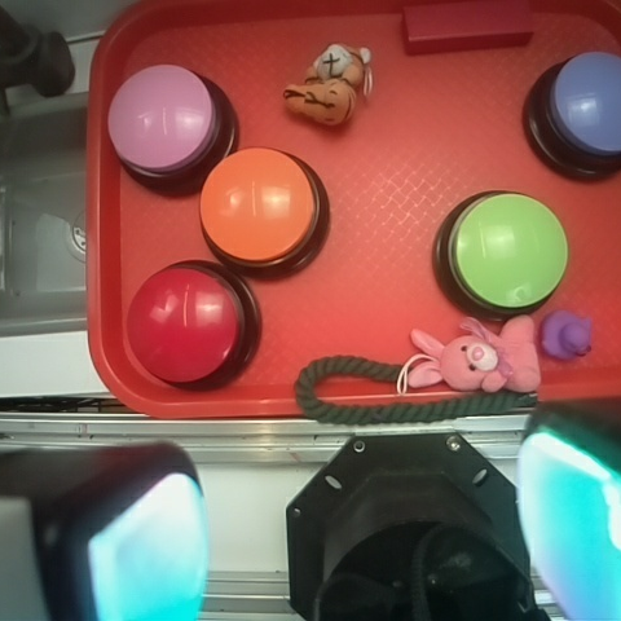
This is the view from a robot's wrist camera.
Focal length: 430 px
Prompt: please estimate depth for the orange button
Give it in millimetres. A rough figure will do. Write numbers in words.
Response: two hundred sixty-one millimetres

